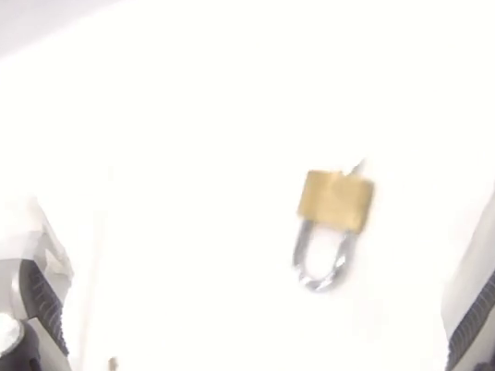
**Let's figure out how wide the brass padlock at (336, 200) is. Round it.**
4 centimeters

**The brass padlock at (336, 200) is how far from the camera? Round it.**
29 centimeters

